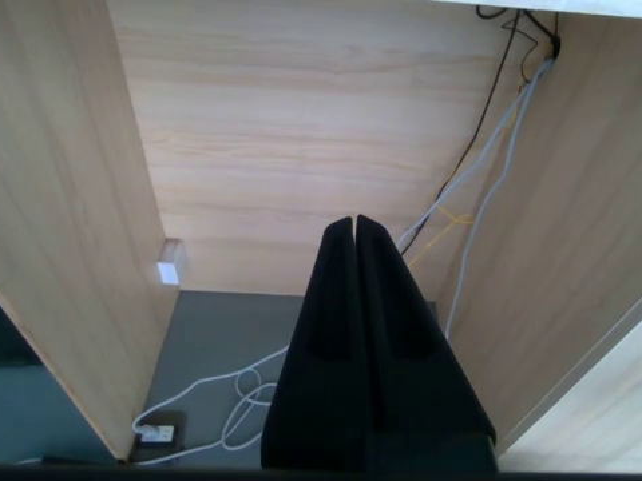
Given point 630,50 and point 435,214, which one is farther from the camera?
point 435,214

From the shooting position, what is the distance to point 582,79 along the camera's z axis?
668mm

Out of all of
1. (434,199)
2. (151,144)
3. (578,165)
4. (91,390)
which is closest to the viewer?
(578,165)

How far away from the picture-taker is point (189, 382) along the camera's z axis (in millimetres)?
1064

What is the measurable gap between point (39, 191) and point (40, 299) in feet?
0.475

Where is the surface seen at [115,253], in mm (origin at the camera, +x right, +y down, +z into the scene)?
(-374, 25, 818)

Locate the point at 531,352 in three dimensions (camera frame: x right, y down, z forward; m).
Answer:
(0.359, 0.191, 0.757)

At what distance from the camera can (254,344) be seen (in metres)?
1.143

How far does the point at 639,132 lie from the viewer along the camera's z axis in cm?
55.4

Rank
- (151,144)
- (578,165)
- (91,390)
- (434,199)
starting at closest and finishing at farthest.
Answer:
(578,165), (91,390), (151,144), (434,199)

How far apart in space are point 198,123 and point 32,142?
34.9 centimetres

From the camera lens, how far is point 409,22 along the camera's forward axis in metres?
0.743

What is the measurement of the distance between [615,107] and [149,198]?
84.6 centimetres

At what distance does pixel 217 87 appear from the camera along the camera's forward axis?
819 millimetres

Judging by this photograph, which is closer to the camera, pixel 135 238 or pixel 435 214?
pixel 135 238

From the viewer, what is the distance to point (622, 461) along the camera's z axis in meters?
0.842

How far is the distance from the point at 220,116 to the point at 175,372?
24.25 inches

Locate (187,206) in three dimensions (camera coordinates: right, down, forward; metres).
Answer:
(-0.302, -0.075, 1.022)

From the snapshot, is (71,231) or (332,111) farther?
(332,111)

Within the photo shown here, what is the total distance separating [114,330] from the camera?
2.727 feet

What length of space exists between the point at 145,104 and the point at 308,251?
508mm

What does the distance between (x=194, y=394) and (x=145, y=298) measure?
0.261m

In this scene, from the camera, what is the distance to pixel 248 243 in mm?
1112
